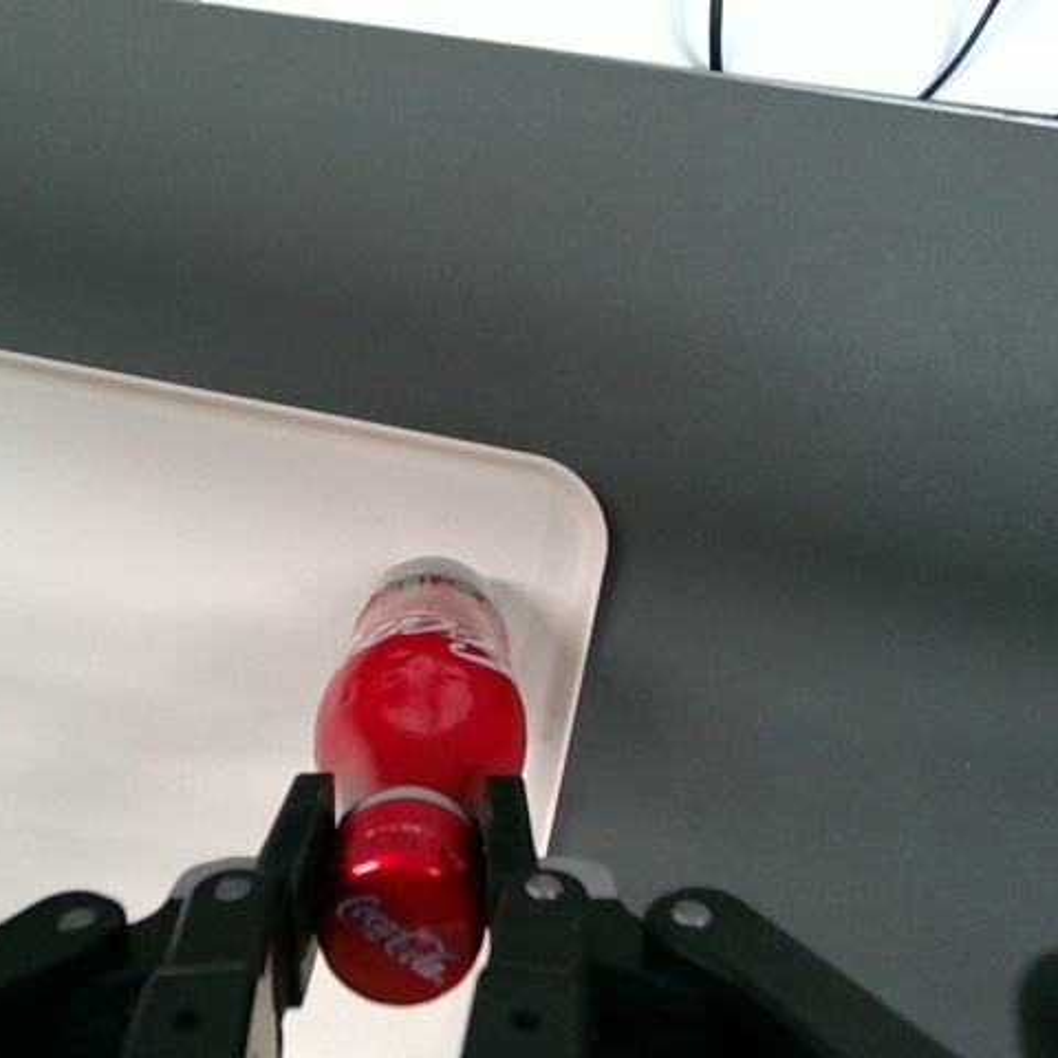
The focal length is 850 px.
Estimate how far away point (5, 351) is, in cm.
34.8
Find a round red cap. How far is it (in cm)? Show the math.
Pixel: (404, 915)
Edges: (385, 1002), (428, 800)
Size in pixels = sqrt((428 - 385)^2 + (1002 - 800)^2) = 207 px
Real size: about 3.0 cm
Depth = focal length * real size / size in pixels = 850 * 3.0 / 207 = 12.3 cm
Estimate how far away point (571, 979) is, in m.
0.087
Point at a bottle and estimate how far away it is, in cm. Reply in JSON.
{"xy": [424, 710], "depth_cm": 17.0}
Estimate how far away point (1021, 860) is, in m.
0.330
